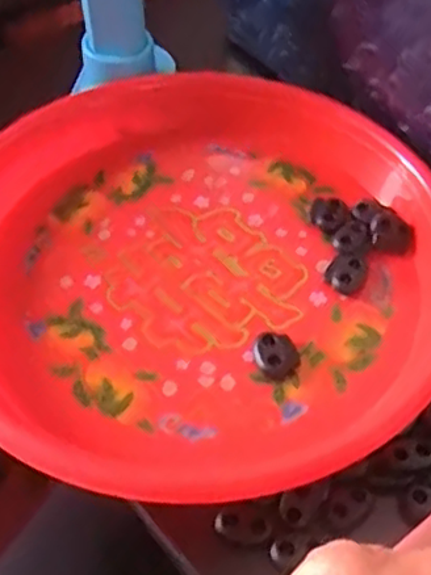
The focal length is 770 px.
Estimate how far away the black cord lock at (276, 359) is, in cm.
33.3
